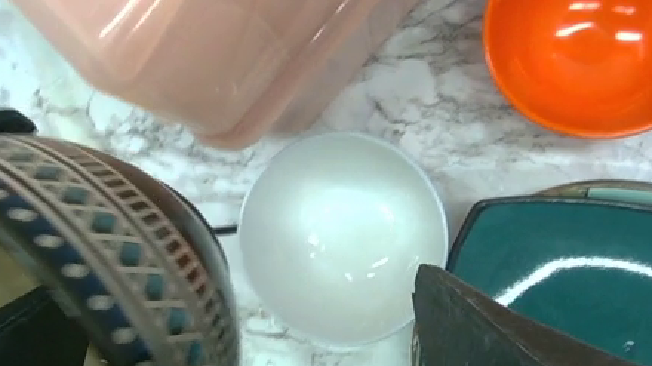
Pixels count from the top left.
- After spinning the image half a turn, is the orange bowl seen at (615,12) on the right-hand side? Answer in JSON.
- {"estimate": "no"}
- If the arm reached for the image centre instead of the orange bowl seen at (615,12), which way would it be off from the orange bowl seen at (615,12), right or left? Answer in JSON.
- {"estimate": "left"}
